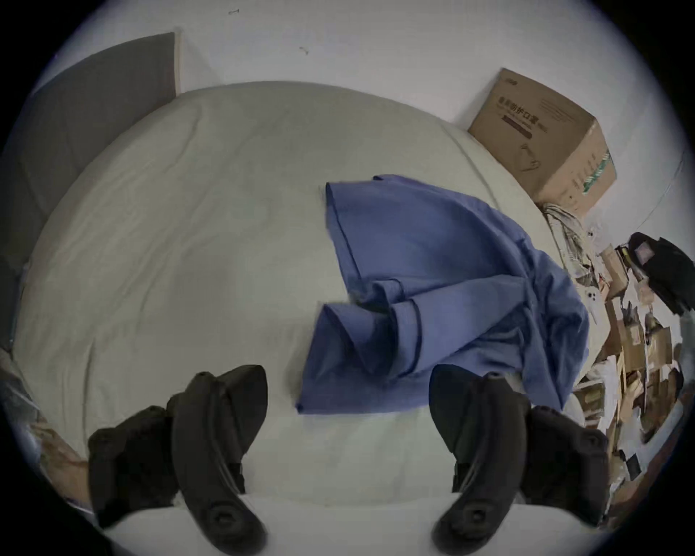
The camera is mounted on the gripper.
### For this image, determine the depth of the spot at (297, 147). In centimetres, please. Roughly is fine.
The camera sees the spot at (297, 147) at a depth of 26 centimetres.

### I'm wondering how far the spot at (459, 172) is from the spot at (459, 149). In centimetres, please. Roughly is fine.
The distance of the spot at (459, 149) from the spot at (459, 172) is about 23 centimetres.

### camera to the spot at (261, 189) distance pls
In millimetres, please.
The camera sees the spot at (261, 189) at a depth of 199 millimetres.

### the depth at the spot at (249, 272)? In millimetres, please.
The camera sees the spot at (249, 272) at a depth of 154 millimetres.

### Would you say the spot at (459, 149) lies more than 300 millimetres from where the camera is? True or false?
True

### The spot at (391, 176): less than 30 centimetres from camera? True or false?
True

